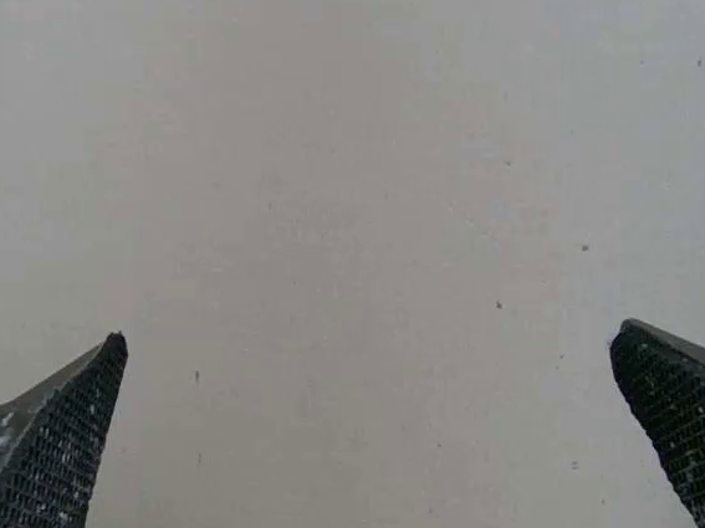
The distance from the camera to pixel 154,487 exceeds that to pixel 669,236 by 7cm.
The distance from the camera to pixel 534,487 is 52cm.
From pixel 389,332 to pixel 546,252 it is 14cm.
The distance from the camera to pixel 546,252 is 49cm.
The range from the camera to pixel 51,229 is 52cm.
